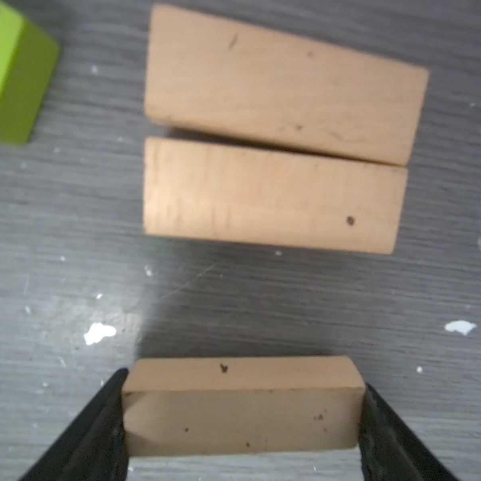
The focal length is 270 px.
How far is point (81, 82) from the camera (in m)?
0.08
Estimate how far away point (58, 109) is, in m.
0.08
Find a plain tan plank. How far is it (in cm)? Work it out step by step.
Location: (241, 81)
Endpoints: (148, 60), (418, 124)
Span in pixels = √((418 - 148)² + (124 - 60)²) = 277 px
True span ≈ 7.4 cm
Distance from the camera = focal length × true span / span in pixels = 270 × 7.4 / 277 = 7.2 cm
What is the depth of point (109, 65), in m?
0.08
